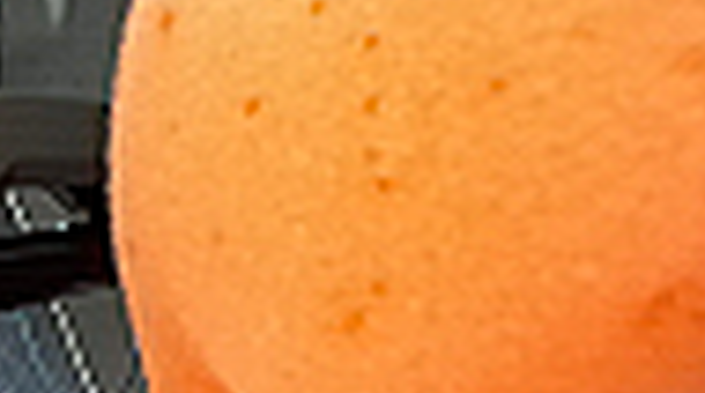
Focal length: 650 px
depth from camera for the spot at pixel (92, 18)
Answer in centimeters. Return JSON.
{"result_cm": 55.3}
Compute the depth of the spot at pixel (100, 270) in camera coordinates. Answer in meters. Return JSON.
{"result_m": 0.237}
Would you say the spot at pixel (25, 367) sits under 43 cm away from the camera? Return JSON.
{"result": false}
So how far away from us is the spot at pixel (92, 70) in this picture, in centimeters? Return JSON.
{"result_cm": 54.9}
